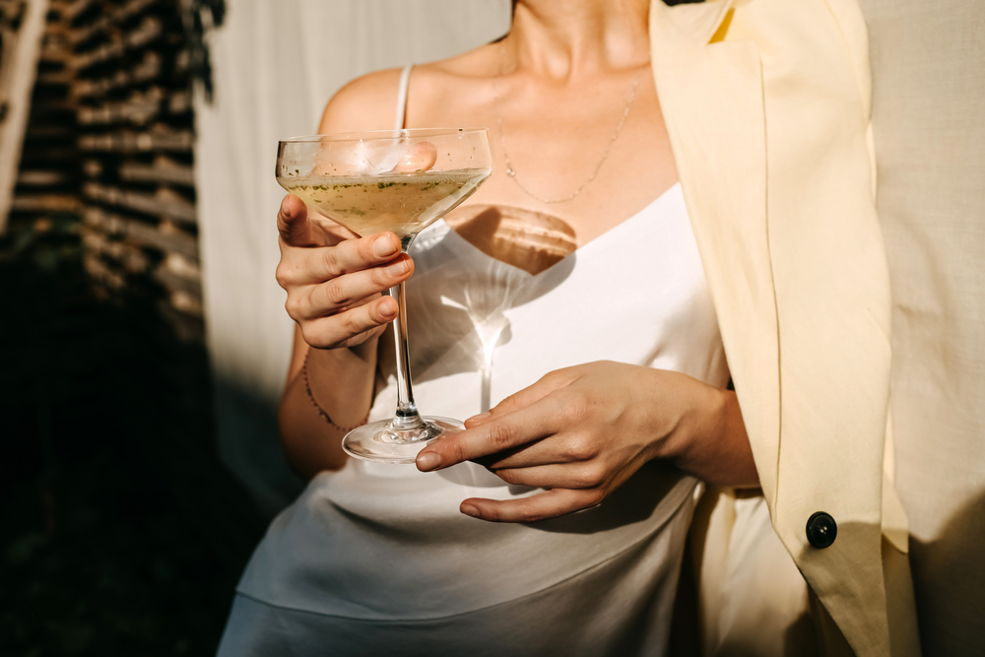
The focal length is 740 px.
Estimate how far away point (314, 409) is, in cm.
48.7
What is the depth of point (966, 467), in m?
0.43
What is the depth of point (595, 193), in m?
0.50
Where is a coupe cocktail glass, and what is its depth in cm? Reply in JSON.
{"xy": [398, 208], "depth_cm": 36.3}
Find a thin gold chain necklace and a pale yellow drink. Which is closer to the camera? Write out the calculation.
Thin gold chain necklace: at (506, 154), depth ≈ 52.5 cm
Pale yellow drink: at (385, 198), depth ≈ 35.0 cm
Depths: 35.0 < 52.5
Closer to the camera: pale yellow drink
